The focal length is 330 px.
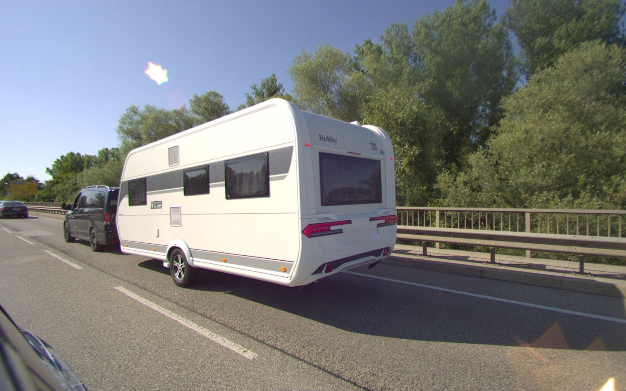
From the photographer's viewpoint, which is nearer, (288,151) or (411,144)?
(288,151)

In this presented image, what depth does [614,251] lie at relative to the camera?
4.82m

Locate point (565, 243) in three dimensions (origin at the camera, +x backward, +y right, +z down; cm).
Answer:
(-524, 414, 77)

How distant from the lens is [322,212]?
11.0 feet

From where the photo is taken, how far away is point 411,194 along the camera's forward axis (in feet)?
15.2

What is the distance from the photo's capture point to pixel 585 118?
9715 mm

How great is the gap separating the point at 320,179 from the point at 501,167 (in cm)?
743

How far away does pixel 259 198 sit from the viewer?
4022 millimetres

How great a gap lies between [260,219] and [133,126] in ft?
137

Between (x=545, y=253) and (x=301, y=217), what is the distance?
262 inches

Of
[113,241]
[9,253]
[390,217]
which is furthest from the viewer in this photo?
[9,253]

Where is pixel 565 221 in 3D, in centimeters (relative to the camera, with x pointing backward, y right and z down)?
(-676, 534, 54)

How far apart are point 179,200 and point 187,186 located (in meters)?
0.34

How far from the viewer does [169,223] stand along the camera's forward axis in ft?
18.6

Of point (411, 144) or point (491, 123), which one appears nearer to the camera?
point (411, 144)

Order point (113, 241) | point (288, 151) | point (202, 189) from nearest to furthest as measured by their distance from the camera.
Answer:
point (288, 151), point (202, 189), point (113, 241)

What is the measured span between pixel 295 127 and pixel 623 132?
8.72 m

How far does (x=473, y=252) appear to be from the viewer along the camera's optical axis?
23.2 ft

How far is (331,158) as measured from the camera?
329 centimetres

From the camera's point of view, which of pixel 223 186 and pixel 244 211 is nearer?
pixel 244 211

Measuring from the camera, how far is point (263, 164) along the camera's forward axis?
4.08 meters

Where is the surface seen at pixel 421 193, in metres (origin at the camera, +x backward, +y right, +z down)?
(-4.84, 1.68, -0.02)

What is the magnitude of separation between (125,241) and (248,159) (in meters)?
6.17
